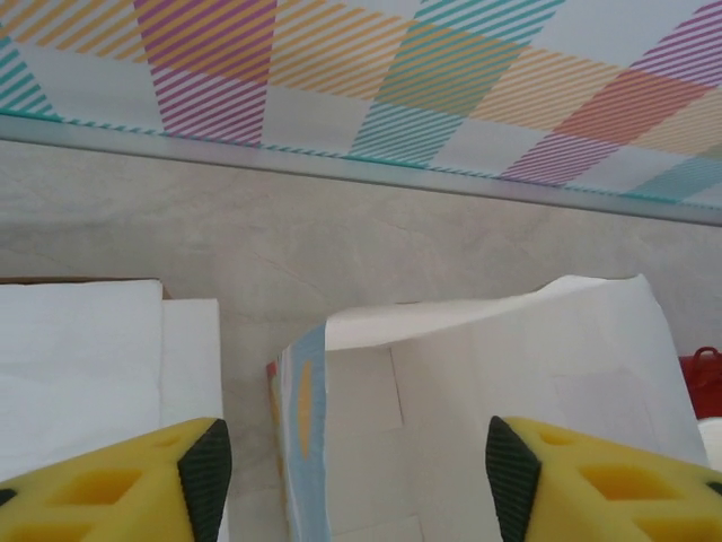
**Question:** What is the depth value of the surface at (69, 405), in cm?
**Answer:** 27.3 cm

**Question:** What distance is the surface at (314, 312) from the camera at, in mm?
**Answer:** 391 mm

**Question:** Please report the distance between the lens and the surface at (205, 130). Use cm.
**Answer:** 40.7 cm

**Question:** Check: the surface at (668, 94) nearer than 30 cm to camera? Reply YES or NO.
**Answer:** NO

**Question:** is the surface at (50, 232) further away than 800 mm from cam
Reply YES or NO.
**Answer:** NO

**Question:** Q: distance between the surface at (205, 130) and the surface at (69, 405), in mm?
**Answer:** 256 mm

